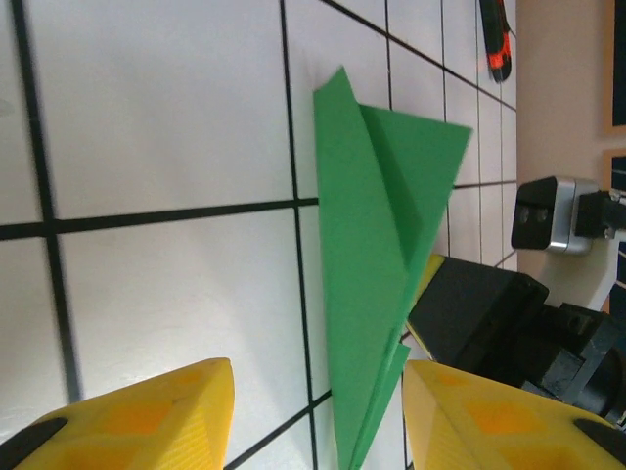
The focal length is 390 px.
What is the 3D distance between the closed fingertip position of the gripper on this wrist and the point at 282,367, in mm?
85

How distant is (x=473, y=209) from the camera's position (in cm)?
39.5

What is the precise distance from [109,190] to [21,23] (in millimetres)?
45

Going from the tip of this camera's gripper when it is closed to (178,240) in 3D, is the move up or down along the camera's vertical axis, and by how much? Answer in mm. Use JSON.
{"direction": "up", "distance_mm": 33}

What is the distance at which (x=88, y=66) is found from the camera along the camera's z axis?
108mm

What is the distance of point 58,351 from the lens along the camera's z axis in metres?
0.10

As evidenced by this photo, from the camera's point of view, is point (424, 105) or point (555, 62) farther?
point (555, 62)

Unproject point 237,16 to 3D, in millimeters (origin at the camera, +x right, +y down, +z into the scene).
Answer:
(-29, -86, 149)

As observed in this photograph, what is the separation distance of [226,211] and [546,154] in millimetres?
586

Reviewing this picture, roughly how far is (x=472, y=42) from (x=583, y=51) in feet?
0.91

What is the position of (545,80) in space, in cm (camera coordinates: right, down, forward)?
(34.5, -23.1, 56.5)

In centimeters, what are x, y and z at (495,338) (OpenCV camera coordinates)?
(9.2, 5.0, 19.1)

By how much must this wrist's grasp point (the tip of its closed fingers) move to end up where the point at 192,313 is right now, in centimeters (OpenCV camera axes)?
(-4.4, -0.7, 4.3)

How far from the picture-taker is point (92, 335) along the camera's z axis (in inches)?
4.36

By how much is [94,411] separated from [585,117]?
2.201ft

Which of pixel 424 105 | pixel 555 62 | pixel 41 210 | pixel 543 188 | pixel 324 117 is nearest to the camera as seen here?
pixel 41 210

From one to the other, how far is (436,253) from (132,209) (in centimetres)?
25.5

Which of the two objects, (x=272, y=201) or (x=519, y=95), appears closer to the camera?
(x=272, y=201)

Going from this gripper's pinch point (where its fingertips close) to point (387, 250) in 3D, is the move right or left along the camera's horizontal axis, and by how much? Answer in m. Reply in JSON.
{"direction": "right", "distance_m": 0.030}

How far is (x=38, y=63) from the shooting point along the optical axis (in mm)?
99

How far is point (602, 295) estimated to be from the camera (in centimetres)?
19.0

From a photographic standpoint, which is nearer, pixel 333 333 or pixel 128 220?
pixel 128 220

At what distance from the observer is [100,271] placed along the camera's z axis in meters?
0.11

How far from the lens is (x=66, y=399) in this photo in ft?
0.35

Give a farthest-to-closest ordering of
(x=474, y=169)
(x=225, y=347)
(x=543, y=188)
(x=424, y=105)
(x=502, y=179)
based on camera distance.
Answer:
(x=502, y=179)
(x=474, y=169)
(x=424, y=105)
(x=543, y=188)
(x=225, y=347)

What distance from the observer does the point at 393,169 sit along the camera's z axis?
0.17m
